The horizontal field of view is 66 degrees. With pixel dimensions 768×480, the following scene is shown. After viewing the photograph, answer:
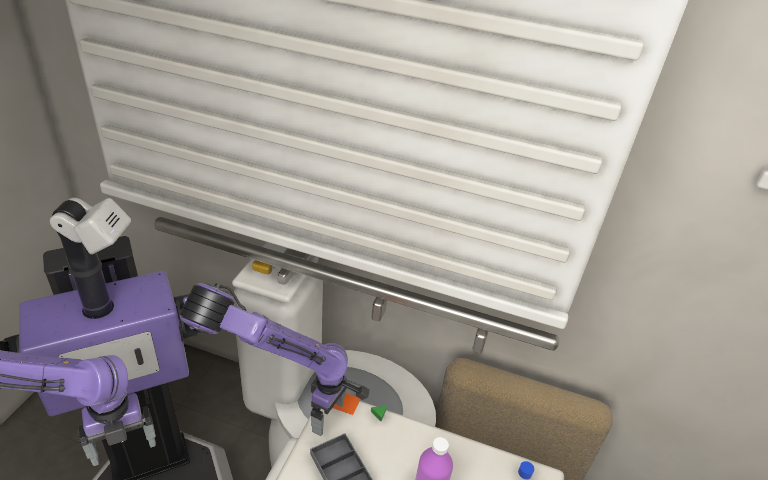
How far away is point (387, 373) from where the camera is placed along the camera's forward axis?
2.125 metres

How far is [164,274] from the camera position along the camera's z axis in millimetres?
1508

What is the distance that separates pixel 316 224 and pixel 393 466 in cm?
66.1

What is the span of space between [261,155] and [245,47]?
0.945 ft

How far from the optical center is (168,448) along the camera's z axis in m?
1.989

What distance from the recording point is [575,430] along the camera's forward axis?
2035 mm

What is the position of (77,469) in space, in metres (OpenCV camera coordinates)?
(-1.180, 0.884, 2.278)

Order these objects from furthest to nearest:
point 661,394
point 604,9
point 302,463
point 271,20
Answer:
point 661,394, point 302,463, point 271,20, point 604,9

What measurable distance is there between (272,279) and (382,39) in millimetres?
804

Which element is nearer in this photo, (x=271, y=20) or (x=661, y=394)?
(x=271, y=20)

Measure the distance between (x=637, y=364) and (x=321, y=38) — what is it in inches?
57.18

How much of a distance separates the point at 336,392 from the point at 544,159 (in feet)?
2.423

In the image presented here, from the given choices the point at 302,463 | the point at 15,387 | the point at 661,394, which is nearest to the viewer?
the point at 15,387

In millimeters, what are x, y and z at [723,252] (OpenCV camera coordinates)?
(938, 35, 1634)

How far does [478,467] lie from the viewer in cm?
151.5

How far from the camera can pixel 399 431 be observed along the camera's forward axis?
157.9 cm

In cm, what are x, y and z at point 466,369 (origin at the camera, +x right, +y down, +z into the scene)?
(29.5, 46.3, 211.4)

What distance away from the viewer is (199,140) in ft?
5.300

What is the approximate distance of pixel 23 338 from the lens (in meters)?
1.311

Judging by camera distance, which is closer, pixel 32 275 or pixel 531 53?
pixel 531 53

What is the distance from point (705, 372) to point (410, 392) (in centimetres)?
95.6

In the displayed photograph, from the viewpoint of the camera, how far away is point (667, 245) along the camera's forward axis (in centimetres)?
167.9
